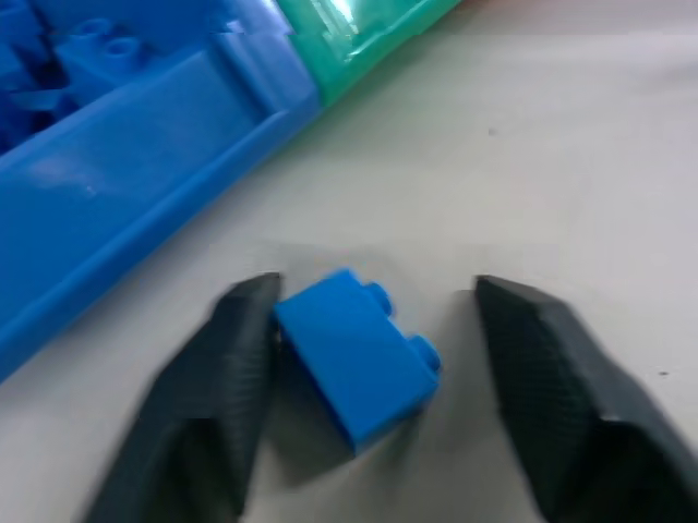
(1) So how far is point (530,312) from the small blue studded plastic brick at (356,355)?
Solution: 3.4 centimetres.
